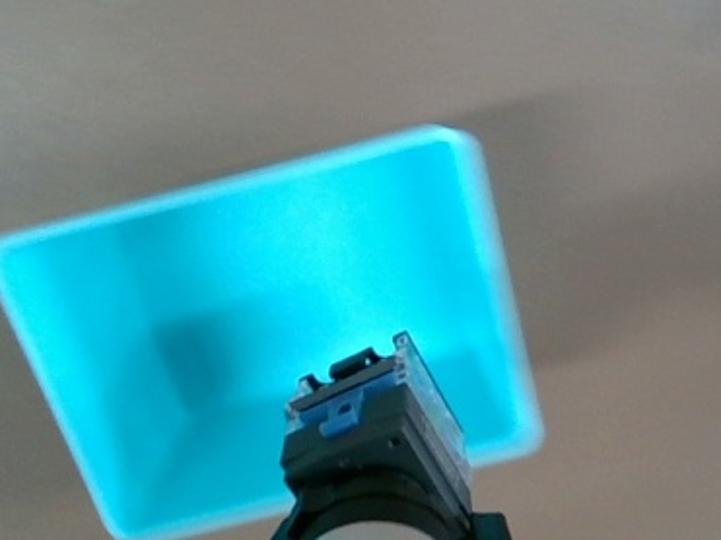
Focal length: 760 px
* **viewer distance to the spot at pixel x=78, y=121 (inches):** 11
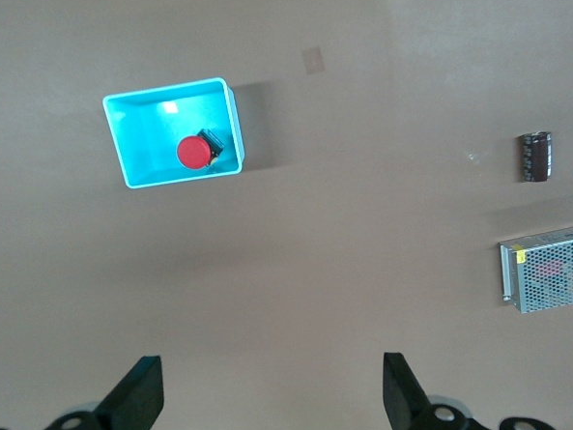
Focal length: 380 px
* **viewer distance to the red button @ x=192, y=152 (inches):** 17
